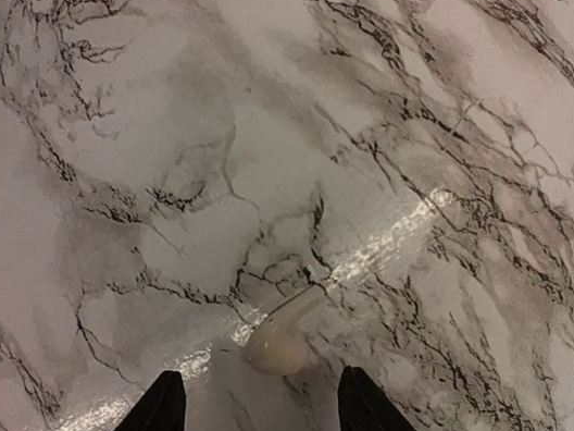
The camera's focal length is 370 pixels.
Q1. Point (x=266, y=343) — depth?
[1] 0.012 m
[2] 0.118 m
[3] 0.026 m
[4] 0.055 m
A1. [2]

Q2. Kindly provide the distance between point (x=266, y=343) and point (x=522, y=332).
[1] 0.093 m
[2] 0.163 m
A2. [1]

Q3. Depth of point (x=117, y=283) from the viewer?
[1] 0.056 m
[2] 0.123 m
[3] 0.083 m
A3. [2]

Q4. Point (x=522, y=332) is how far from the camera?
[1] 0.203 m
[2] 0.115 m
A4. [2]

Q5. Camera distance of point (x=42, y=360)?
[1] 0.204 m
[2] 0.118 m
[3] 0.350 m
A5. [2]

